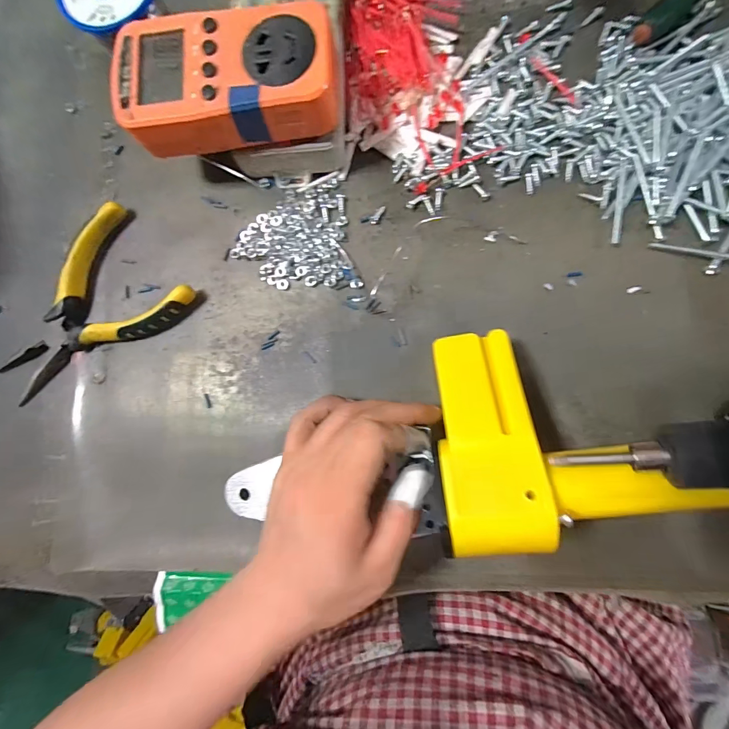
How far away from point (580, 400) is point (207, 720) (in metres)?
0.264

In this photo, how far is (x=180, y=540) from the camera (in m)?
0.247

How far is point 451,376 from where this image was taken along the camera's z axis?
210mm

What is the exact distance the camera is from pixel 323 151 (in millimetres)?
244

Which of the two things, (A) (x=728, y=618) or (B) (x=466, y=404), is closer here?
(B) (x=466, y=404)

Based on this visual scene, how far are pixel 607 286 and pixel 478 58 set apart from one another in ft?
0.593

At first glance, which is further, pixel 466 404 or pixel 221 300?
pixel 221 300

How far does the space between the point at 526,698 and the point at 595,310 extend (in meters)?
0.236

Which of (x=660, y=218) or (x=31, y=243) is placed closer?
(x=660, y=218)

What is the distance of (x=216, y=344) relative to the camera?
263 millimetres

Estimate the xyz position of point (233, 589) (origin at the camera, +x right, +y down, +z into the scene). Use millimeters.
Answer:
(-72, 124, 205)

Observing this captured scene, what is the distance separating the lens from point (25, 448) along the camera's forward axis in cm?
26.4

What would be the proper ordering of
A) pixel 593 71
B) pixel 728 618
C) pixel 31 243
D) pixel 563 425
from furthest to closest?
1. pixel 728 618
2. pixel 31 243
3. pixel 593 71
4. pixel 563 425

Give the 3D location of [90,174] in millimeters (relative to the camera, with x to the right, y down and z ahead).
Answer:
(-210, -145, 287)

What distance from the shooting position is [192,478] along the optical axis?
0.826 ft

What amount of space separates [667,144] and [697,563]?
255 mm

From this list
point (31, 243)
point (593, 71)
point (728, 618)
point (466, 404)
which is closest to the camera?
point (466, 404)

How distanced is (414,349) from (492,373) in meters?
0.057

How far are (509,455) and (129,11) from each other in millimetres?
339

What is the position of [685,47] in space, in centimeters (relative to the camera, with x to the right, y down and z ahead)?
(21.0, -20.7, 24.8)

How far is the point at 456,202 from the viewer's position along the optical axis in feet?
0.837

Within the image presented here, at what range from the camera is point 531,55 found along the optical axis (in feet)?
0.848

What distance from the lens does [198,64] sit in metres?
0.211
